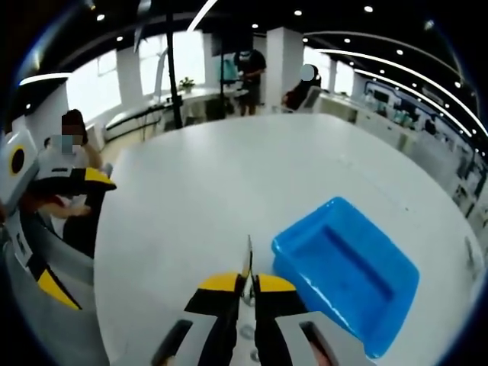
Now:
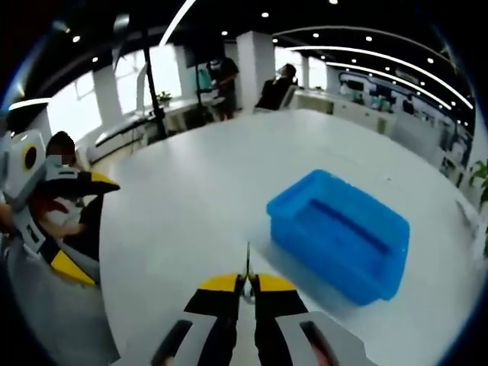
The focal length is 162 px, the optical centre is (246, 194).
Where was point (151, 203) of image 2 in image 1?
[154, 204]
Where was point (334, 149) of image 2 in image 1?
[356, 166]
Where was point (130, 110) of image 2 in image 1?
[150, 93]
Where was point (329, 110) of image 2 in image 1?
[352, 118]
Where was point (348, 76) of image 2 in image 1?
[375, 86]
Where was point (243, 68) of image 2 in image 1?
[270, 63]
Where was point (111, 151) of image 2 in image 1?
[127, 131]
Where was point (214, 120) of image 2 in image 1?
[235, 112]
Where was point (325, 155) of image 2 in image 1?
[346, 173]
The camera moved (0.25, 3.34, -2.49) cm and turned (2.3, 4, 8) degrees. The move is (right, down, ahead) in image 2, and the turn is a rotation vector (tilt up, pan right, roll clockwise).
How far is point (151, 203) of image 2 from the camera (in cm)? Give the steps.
Same point in image 1: (154, 204)
Lens distortion: too large to triangulate
Depth ≈ 26.7 cm
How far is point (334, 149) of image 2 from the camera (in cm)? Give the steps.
Same point in image 1: (356, 166)
Lens distortion: too large to triangulate
Depth ≈ 41.7 cm
